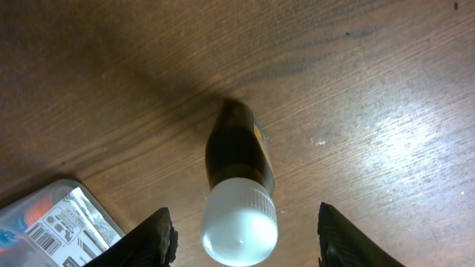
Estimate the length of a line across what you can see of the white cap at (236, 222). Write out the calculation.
Real size: about 2.8 cm
Edges: (202, 222), (276, 222)
Apparent size = 276 - 202 = 74 px
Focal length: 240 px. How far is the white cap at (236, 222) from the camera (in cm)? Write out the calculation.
Depth = focal length * real size / apparent size = 240 * 2.8 / 74 = 9.1 cm
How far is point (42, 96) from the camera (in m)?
0.19
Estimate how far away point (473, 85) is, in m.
0.17
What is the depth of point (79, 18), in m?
0.17
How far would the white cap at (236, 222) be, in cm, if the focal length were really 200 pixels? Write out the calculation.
Depth = focal length * real size / apparent size = 200 * 2.8 / 74 = 7.6 cm
